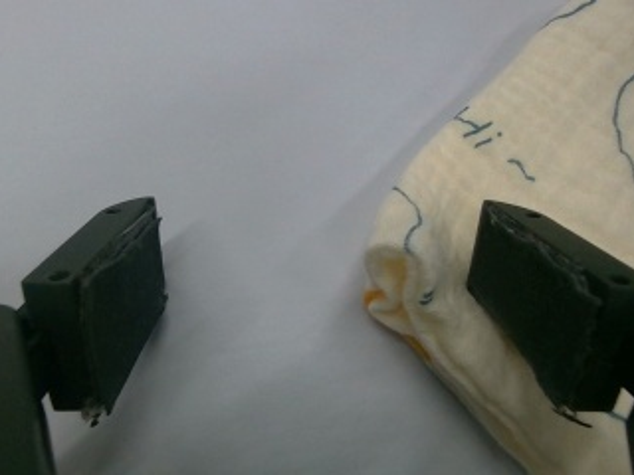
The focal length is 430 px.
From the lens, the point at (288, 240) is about eleven centimetres away.
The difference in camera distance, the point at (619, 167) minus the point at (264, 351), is three centimetres.
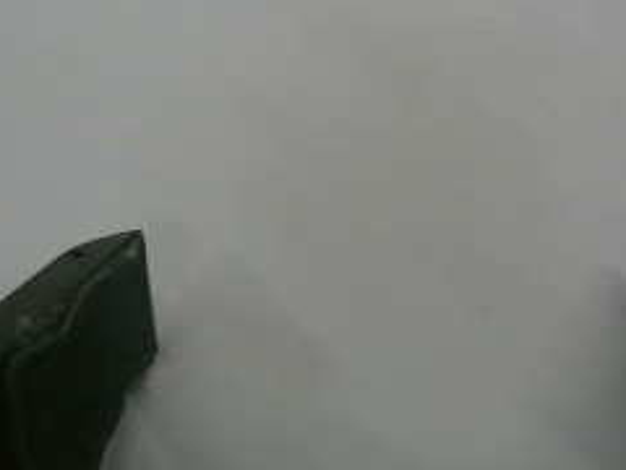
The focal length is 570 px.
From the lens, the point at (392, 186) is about thirteen centimetres away.
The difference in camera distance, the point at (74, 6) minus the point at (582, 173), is three centimetres.
